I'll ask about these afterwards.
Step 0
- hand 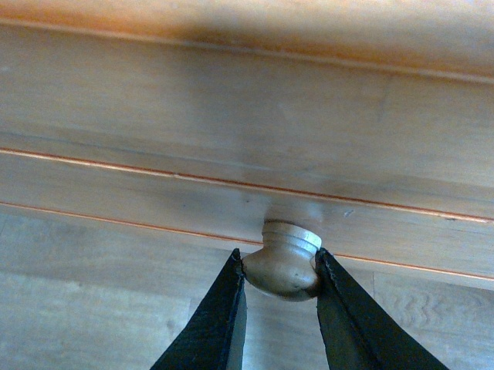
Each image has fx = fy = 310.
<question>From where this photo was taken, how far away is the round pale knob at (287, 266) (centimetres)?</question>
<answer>8.4 centimetres</answer>
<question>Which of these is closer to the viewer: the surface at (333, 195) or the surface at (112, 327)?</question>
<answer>the surface at (333, 195)</answer>
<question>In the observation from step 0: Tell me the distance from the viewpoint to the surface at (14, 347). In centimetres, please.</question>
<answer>38.4 centimetres</answer>
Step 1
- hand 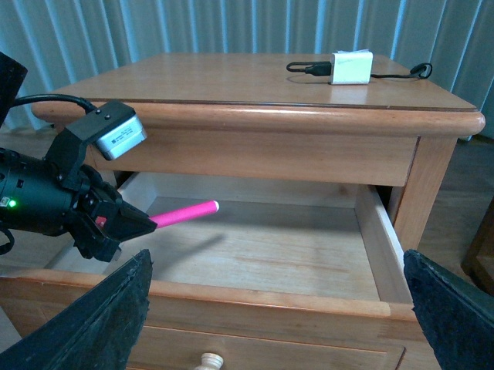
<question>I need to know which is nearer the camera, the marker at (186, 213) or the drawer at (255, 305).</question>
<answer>the drawer</answer>
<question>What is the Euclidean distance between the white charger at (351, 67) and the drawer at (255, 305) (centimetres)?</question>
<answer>29.3 centimetres</answer>
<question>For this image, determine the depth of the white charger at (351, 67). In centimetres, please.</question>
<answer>36.1 centimetres</answer>
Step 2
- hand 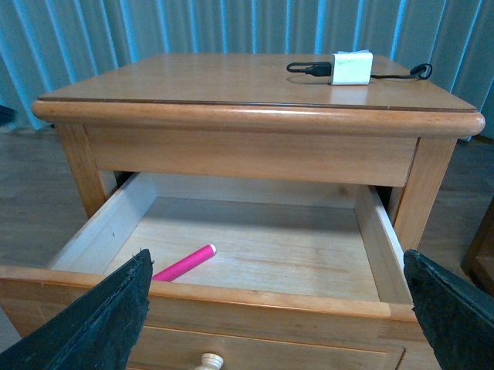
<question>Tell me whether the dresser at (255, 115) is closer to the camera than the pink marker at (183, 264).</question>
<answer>yes</answer>
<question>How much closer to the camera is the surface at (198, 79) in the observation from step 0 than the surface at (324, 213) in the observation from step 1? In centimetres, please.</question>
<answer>44.2 centimetres</answer>
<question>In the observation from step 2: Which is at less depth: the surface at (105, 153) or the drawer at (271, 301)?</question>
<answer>the drawer at (271, 301)</answer>
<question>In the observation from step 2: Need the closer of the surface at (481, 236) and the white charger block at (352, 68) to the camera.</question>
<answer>the white charger block at (352, 68)</answer>
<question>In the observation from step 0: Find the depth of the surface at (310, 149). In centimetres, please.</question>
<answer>5.3 centimetres</answer>
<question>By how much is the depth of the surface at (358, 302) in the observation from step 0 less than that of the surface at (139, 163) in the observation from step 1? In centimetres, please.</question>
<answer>29.8 centimetres</answer>
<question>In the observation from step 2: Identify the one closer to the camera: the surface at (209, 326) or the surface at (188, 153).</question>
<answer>the surface at (209, 326)</answer>
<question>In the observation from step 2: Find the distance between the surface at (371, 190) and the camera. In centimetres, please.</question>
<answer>40.4 centimetres</answer>
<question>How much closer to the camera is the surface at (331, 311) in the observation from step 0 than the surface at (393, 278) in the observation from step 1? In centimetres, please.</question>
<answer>22.6 centimetres</answer>
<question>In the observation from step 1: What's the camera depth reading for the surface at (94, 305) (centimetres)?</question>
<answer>7.2 centimetres</answer>
